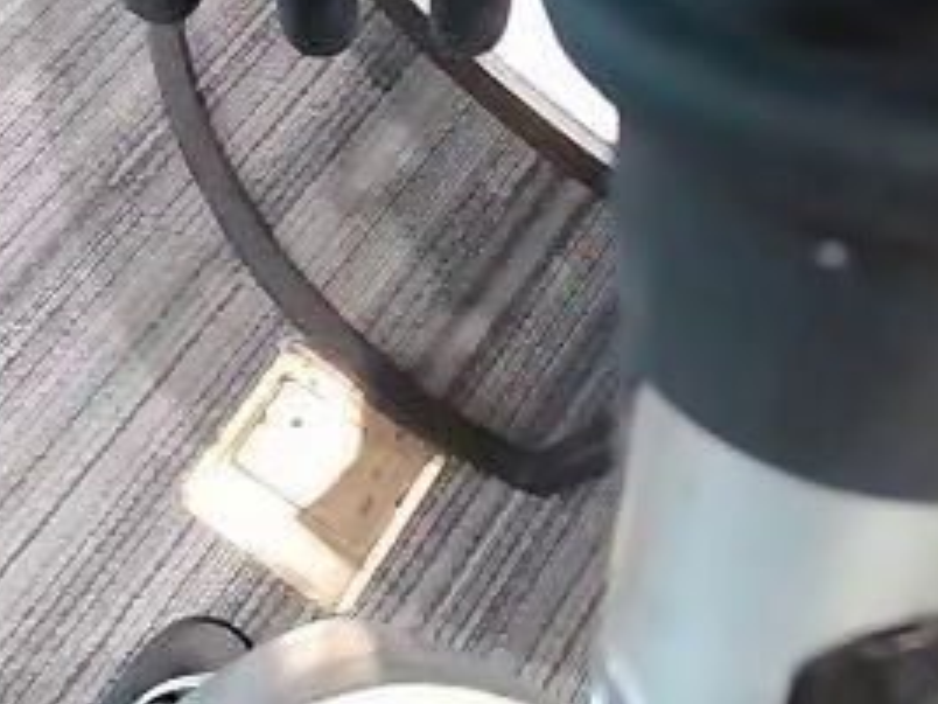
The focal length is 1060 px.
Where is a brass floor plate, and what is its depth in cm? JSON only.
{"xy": [309, 460], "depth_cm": 60.4}
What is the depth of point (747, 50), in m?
0.06
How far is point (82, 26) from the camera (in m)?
0.65
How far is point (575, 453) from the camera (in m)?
0.63
